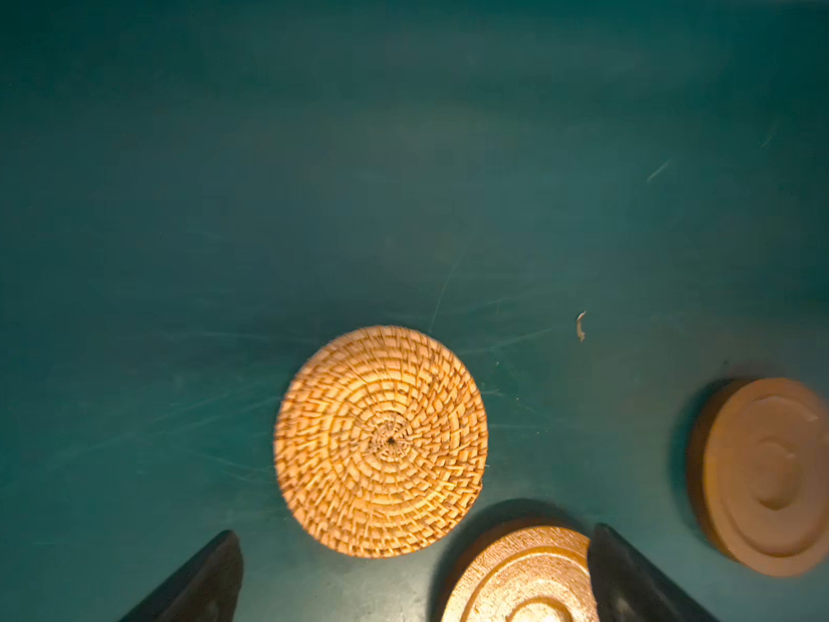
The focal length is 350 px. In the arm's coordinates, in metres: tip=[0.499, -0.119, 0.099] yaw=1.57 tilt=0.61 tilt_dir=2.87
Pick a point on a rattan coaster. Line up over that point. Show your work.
Rattan coaster: pixel (382, 424)
Spot straight below the gripper: (386, 453)
Error right in the picture: about -0.002 m
Error up in the picture: about 0.013 m
Picture right, in the arm's axes = (cos(yaw), sin(yaw)) = (cos(1.57), sin(1.57)) = (0.001, 1.000)
Picture up, in the arm's axes = (-sin(yaw), cos(yaw)) = (-1.000, 0.001)
Move = error right * picture right + error up * picture up = -0.002 * (0.001, 1.000) + 0.013 * (-1.000, 0.001) = (-0.013, -0.002) m
Target = tip + move = (0.499, -0.119) + (-0.013, -0.002) = (0.486, -0.121) m
Distance to move = sqrt((-0.013)^2 + (-0.002)^2) = 0.013 m
Lined up already (within 0.02 m)? 0.013 < 0.02, so yes
